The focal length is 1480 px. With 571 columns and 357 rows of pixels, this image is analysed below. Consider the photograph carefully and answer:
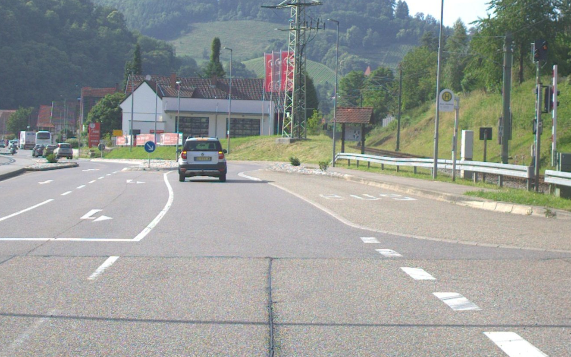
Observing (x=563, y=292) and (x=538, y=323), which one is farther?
(x=563, y=292)

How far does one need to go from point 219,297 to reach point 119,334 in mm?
2893

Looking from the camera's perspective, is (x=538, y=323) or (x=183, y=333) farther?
(x=538, y=323)

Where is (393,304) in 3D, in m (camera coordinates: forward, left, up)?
(13.89, -1.01, -1.18)

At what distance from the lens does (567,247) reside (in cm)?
2093

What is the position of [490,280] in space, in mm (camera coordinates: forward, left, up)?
(16222, -2243, -1110)

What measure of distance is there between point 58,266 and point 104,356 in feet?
23.4

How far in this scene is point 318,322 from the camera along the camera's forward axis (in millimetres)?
12586

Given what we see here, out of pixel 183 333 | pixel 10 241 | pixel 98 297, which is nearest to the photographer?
pixel 183 333

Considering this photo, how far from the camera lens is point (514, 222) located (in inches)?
1071

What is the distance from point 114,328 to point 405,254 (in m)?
8.34

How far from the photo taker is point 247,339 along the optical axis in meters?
11.3

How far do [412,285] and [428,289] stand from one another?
0.53m

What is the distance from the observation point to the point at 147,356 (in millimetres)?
10403

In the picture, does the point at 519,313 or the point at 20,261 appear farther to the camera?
the point at 20,261

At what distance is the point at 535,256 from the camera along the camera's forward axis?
63.9 ft

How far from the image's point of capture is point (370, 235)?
24.2 m

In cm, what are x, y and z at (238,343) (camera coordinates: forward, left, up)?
(1109, 35, -123)

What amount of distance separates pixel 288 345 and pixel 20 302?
357 centimetres

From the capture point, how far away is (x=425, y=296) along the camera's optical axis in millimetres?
14691

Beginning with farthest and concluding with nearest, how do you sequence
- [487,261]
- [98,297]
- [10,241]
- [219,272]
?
1. [10,241]
2. [487,261]
3. [219,272]
4. [98,297]

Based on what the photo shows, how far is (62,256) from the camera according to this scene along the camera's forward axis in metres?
18.7

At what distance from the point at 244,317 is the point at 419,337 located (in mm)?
1950
